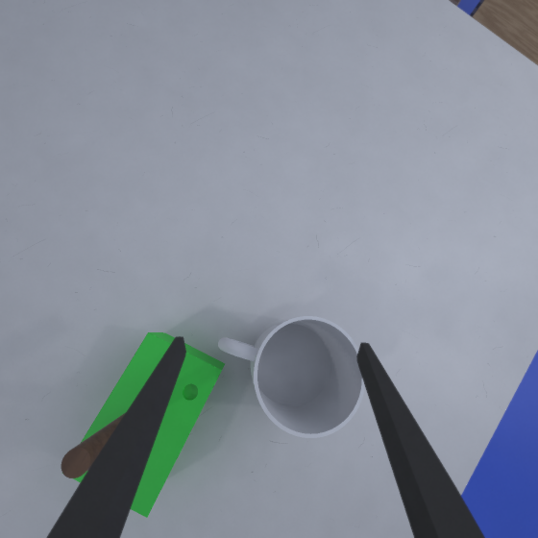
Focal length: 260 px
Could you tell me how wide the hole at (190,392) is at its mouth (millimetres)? 11
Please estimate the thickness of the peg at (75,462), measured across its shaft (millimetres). 12
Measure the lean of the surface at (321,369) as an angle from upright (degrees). 90
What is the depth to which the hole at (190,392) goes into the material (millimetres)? 5
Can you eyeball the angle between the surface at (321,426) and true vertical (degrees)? 0
